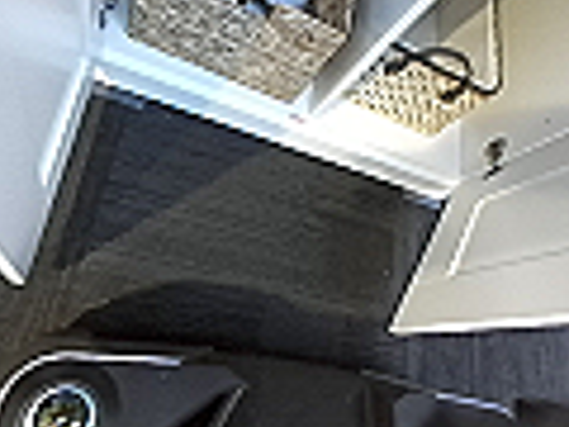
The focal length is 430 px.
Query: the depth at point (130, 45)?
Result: approx. 69.1 cm
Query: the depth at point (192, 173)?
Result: approx. 76.8 cm
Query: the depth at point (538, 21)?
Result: approx. 87.0 cm
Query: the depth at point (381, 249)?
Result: approx. 90.4 cm
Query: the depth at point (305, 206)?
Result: approx. 85.2 cm
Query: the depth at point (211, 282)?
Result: approx. 72.8 cm
